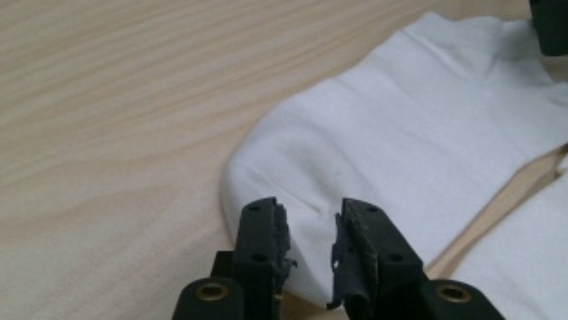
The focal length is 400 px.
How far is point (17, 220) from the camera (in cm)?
11.8
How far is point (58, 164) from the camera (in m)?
0.13
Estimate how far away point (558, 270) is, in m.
0.14
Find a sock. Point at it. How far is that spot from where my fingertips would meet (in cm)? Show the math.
Where the fingertips would meet: pixel (309, 239), depth ~ 11.4 cm
Sock: pixel (411, 135), depth ~ 16.4 cm
Ahead = object depth - fingertip depth = 16.4 - 11.4 = 5.0 cm
Right of the fingertips ~ 4.7 cm
Down from the fingertips ~ -4.0 cm
Distance = sqrt(ahead**2 + right**2 + down**2) = sqrt(5.0**2 + 4.7**2 + (-4.0)**2) = 7.9 cm
